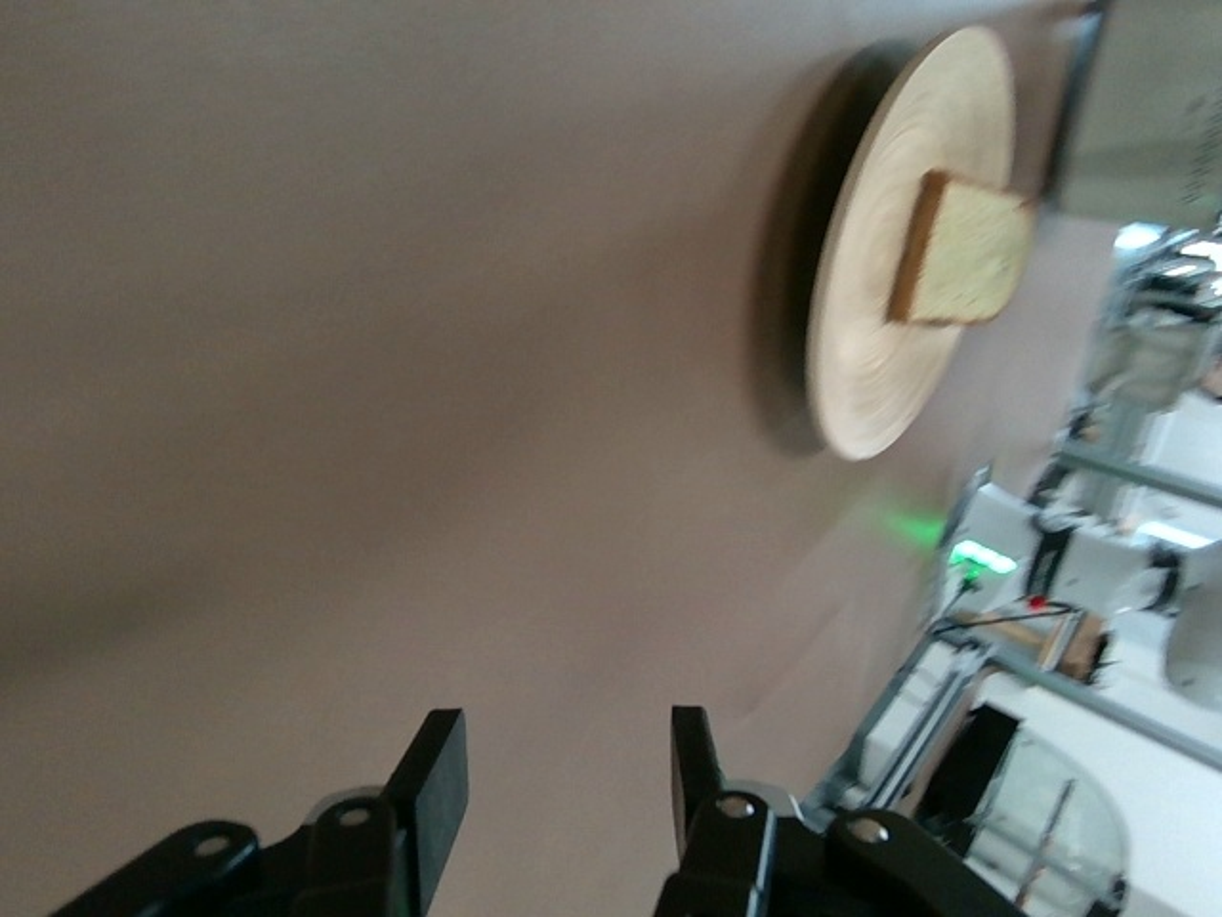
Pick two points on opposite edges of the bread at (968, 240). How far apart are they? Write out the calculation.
True size ~ 10.7 cm
Opposite edges: (946, 323), (983, 186)
Size in pixels = sqrt((983 - 946)**2 + (323 - 186)**2) = 142 px
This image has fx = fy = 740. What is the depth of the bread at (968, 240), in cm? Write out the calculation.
Distance = focal length * true size / size in pixels = 740 * 10.7 / 142 = 55.8 cm
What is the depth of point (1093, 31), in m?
0.796
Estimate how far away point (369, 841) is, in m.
0.109
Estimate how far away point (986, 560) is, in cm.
100.4
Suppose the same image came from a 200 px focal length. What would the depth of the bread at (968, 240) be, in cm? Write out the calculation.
Distance = focal length * true size / size in pixels = 200 * 10.7 / 142 = 15.1 cm
